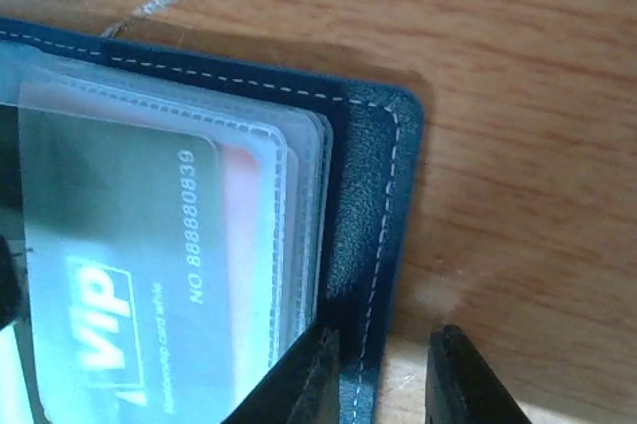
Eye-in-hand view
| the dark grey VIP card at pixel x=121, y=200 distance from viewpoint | 9 centimeters |
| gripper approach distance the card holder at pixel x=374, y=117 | 1 centimeter |
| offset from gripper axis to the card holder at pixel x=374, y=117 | 0 centimeters left, 4 centimeters up |
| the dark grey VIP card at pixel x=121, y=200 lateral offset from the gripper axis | 5 centimeters left |
